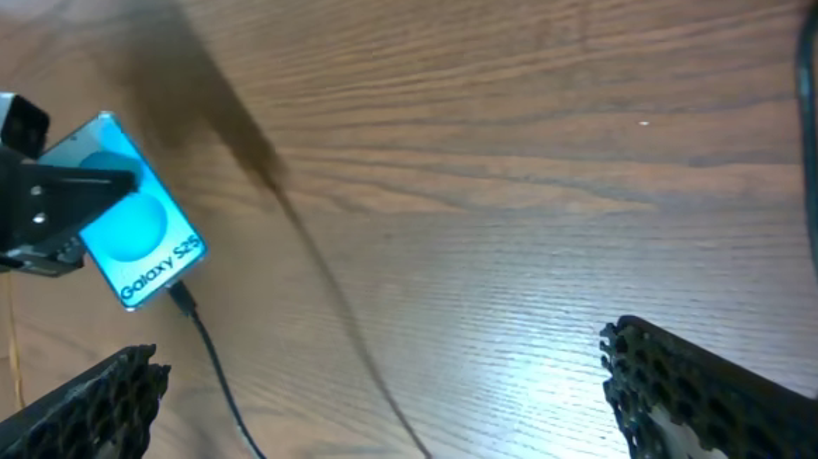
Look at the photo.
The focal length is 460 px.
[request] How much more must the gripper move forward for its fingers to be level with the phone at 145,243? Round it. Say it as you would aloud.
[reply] twenty-one centimetres
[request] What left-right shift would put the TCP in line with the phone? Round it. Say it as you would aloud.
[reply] left sixteen centimetres
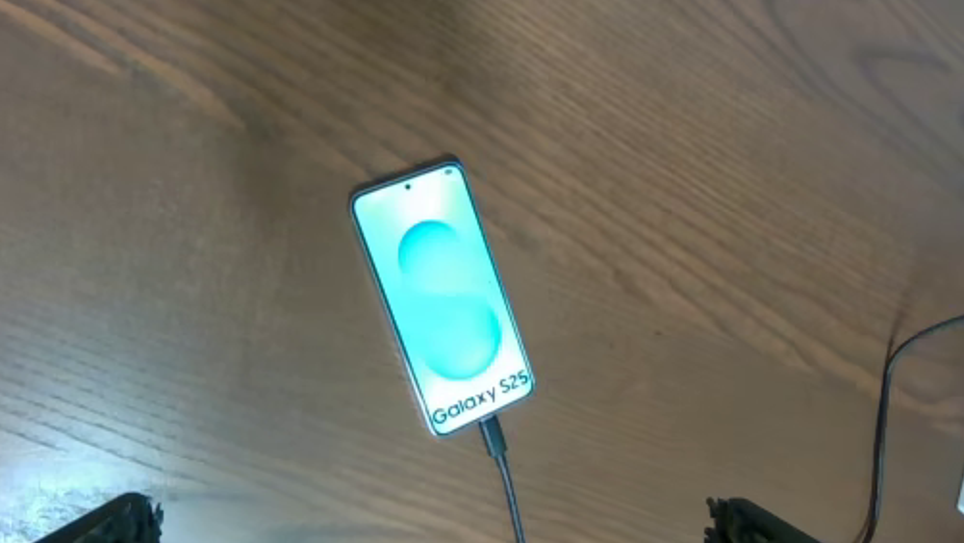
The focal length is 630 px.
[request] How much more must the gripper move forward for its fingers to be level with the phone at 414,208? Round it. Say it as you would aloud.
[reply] twenty-seven centimetres
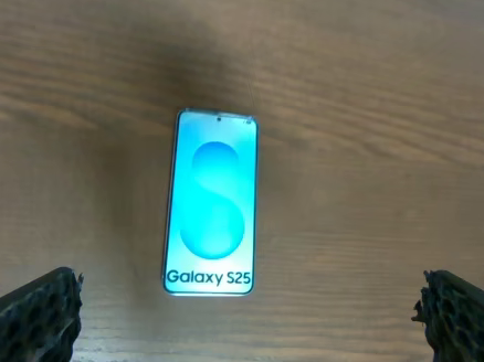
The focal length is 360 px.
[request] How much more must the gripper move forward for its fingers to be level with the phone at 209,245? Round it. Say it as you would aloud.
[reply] fifteen centimetres
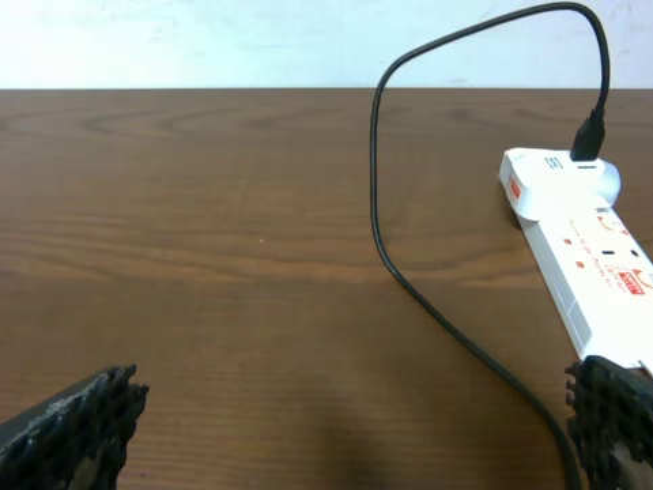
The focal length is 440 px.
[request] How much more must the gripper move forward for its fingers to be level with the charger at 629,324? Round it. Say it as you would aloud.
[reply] twelve centimetres
